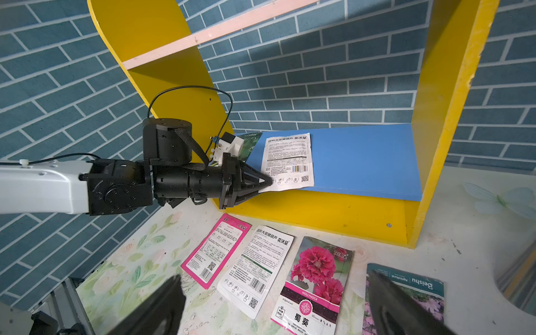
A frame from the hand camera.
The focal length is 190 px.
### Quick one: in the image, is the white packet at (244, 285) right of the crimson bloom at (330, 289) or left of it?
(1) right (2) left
2

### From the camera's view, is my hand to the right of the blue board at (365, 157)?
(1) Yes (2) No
2

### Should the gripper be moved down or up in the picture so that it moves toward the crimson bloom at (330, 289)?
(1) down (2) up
1

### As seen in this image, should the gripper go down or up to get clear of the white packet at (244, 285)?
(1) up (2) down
1

